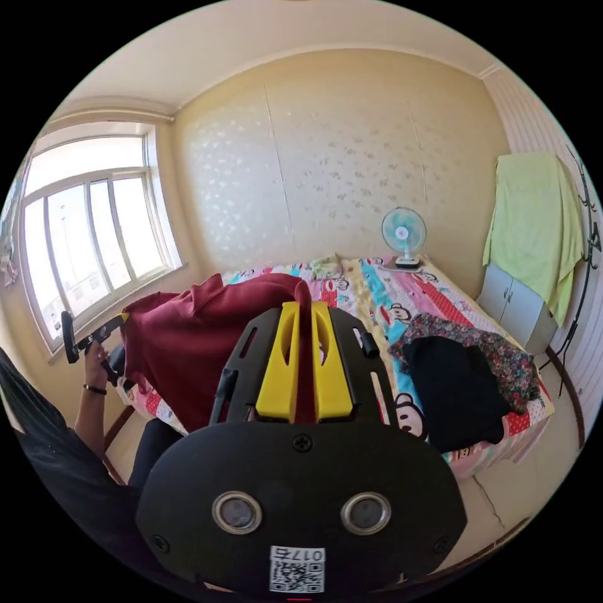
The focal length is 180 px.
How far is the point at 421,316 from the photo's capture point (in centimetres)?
71.2

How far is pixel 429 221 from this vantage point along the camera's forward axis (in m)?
1.295

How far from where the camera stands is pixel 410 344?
53.3 centimetres

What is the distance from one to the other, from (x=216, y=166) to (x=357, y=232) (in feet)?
5.479

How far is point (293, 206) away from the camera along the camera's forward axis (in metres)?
1.563

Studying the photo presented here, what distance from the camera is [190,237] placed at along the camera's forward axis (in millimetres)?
1988

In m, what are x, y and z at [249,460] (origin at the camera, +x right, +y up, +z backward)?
(-0.016, -0.047, -0.038)

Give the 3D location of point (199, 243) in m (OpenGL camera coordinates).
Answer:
(-1.340, 0.770, -2.028)

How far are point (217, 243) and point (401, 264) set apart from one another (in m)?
1.998

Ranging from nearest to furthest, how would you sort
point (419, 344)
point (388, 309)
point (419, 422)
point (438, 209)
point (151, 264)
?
point (419, 422) → point (419, 344) → point (388, 309) → point (438, 209) → point (151, 264)

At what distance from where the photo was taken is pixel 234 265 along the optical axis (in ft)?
6.790

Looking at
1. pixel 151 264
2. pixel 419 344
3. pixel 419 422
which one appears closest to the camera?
pixel 419 422

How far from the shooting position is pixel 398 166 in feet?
3.738

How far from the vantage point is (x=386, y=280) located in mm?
1179

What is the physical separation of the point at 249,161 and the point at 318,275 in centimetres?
135.2

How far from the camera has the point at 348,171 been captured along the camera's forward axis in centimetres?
128.7

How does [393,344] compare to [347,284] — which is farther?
[347,284]

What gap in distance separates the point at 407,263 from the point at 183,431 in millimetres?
1691

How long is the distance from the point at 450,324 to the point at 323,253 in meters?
1.333

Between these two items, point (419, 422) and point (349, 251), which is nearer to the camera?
point (419, 422)

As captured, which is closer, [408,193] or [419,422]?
[419,422]

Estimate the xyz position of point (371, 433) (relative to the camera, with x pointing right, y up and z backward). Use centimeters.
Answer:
(2.2, -4.2, -4.4)

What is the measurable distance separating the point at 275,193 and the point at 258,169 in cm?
31.2
